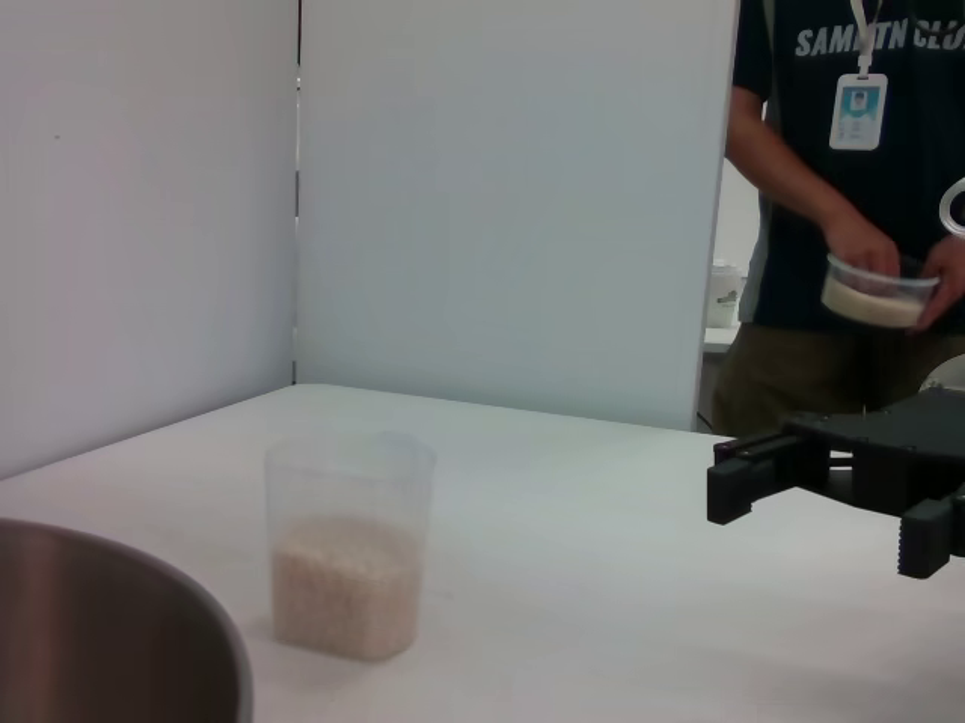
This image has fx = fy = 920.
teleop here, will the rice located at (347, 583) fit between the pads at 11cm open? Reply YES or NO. YES
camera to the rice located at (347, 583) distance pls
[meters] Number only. 0.362
